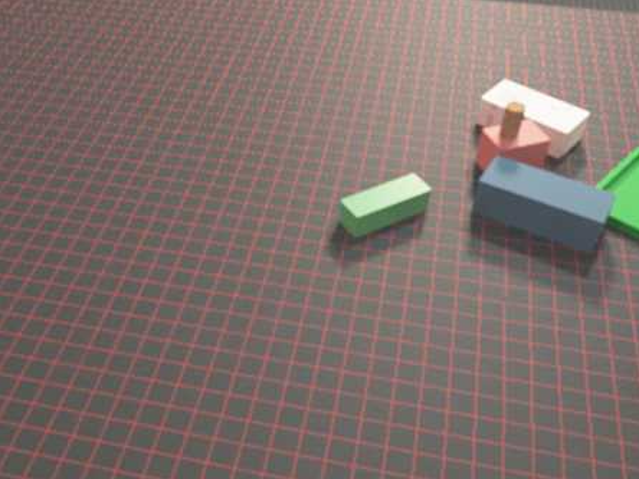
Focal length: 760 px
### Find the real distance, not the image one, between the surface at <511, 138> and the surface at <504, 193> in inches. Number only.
3.6

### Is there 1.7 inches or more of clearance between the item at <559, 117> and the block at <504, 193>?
Yes

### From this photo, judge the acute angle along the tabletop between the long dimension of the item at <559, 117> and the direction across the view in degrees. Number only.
40

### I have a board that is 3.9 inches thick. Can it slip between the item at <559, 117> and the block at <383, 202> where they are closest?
Yes

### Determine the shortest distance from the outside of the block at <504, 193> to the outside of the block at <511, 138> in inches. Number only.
0.4

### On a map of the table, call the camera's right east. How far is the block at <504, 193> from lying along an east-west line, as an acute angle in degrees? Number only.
29

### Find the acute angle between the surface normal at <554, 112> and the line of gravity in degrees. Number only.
0

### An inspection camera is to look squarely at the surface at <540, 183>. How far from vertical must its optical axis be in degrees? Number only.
0

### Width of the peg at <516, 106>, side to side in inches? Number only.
0.8

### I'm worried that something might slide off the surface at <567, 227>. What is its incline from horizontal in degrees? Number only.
90

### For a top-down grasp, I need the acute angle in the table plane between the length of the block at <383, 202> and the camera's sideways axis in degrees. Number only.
31

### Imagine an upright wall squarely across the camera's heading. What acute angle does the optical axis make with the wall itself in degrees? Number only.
48

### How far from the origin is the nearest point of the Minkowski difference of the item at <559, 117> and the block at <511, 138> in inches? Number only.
0.5

